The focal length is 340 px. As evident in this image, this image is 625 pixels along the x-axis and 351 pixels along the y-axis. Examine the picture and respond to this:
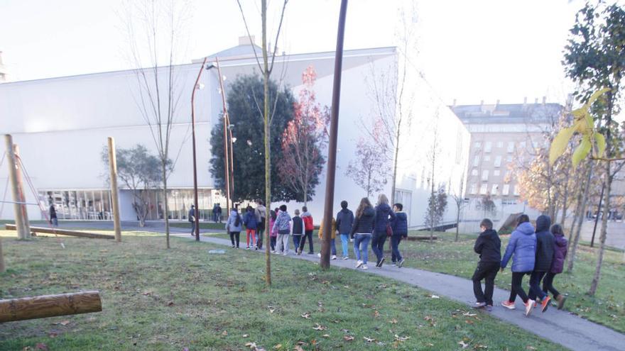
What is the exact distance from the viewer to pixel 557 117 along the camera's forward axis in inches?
557

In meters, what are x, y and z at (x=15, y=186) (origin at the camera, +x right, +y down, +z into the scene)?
(-10.37, 0.37, 11.93)

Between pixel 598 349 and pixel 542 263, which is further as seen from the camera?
pixel 542 263

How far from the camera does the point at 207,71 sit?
30984 mm

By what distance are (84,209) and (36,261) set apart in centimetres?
3282

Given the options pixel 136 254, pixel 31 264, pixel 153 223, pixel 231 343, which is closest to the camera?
pixel 231 343

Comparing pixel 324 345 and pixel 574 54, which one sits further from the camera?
pixel 574 54

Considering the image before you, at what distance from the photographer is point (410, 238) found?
18656 mm

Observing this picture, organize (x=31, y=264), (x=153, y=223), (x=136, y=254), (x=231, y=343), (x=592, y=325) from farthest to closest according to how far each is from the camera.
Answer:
1. (x=153, y=223)
2. (x=136, y=254)
3. (x=31, y=264)
4. (x=592, y=325)
5. (x=231, y=343)

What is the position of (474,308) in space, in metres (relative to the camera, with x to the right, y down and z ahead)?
(2.87, 2.35, 6.05)

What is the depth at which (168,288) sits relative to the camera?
21.4 ft

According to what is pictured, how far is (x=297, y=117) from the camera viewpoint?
23422 mm

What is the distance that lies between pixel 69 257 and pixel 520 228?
418 inches

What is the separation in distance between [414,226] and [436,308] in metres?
29.2

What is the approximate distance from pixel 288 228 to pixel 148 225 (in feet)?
77.4

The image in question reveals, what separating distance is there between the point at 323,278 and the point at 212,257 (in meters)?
4.27

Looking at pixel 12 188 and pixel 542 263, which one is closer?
pixel 542 263

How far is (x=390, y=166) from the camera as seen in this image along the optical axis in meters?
23.7

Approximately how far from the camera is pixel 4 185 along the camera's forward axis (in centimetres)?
3662

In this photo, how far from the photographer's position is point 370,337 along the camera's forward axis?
454 centimetres

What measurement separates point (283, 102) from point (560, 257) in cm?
2181

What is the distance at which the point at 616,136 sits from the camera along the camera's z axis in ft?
18.5

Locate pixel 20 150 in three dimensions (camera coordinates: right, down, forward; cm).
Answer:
(-3136, -267, 3678)
